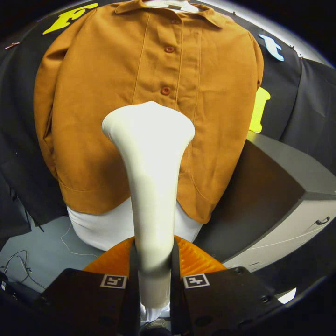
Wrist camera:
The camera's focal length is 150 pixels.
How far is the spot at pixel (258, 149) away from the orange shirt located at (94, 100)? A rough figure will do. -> 278 millimetres.
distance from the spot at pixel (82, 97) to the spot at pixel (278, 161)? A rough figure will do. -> 314 millimetres.
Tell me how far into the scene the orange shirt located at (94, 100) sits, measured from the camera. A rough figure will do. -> 191 millimetres.
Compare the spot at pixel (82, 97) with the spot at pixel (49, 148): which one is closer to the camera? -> The spot at pixel (82, 97).
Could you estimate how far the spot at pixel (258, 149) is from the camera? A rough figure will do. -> 224 millimetres.
